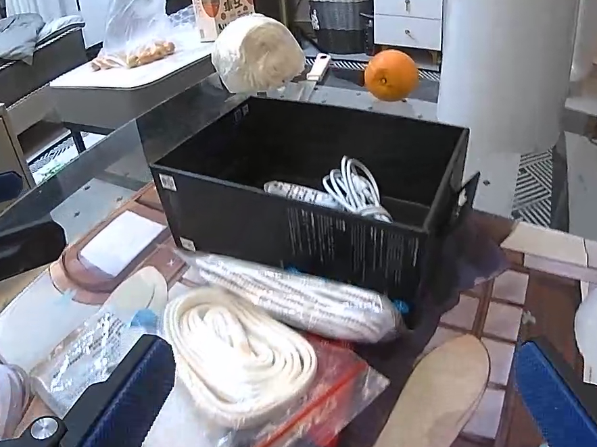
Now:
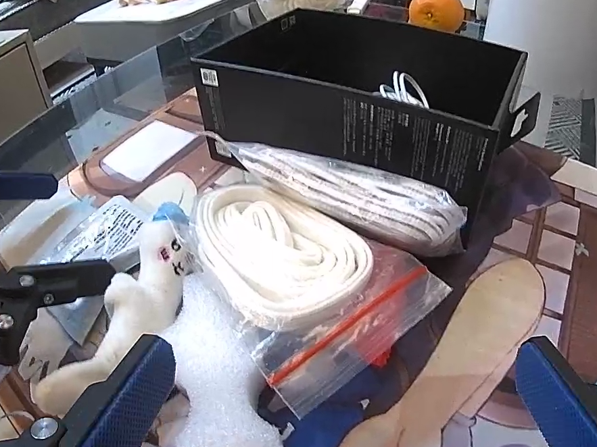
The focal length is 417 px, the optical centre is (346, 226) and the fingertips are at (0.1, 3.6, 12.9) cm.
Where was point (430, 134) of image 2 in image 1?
[366, 237]
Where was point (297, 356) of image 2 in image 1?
out of view
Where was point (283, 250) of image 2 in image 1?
[238, 356]
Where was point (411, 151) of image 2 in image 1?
[351, 252]
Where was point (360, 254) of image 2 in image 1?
[304, 356]
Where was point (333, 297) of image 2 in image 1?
[282, 399]
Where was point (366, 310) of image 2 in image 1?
[311, 407]
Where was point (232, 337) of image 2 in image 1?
[201, 430]
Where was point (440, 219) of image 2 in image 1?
[375, 321]
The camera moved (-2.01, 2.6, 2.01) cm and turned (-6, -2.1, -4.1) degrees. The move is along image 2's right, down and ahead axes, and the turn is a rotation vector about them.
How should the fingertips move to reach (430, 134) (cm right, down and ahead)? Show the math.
Match in image 1: (366, 237)
Lens distortion: small
Corrected for the turn = (366, 237) rotated by (6, 2.1, 4.1) degrees = (382, 195)
Parallax in y = 195 - 134 = 61 px
Pixels from centre = 195 - 226 = -31 px
Depth = (focal length * move down - pixels from centre * move ahead) / parallax = (417 * 2.6 - (-31) * 2.01) / 61 = (1084.2 - (-62.31)) / 61 = 1146.51 / 61 = 18.8 cm
Right of the camera ~ 3.9 cm
Down from the camera ~ -4.2 cm
Offset = (right, down, depth) - fingertips = (3.9, -4.2, 18.8) - (0.1, 3.6, 12.9) = (3.8, -7.8, 5.9) cm
Would the fingertips close on that exact spot? no
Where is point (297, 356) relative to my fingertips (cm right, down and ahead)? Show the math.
Match in image 1: out of view, so can't triangulate
Depth ~ 12.5 cm
Right of the camera ~ -1.5 cm
Down from the camera ~ 4.1 cm
Offset = (right, down, depth) - fingertips = (-1.5, 4.1, 12.5) - (0.1, 3.6, 12.9) = (-1.6, 0.5, -0.4) cm
Would the fingertips close on that exact spot? yes
